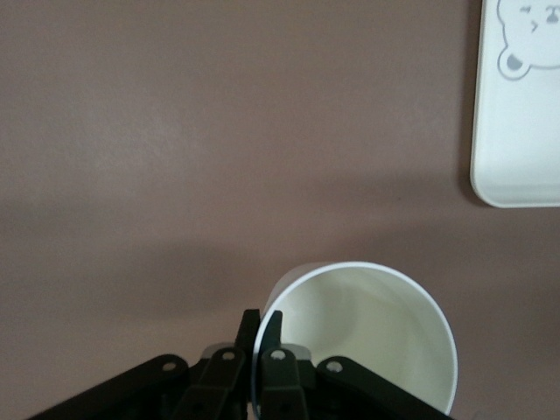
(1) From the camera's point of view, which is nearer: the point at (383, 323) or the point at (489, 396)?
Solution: point at (383, 323)
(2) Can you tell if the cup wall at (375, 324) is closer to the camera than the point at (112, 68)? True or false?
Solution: true
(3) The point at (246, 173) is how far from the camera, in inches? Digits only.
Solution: 12.3
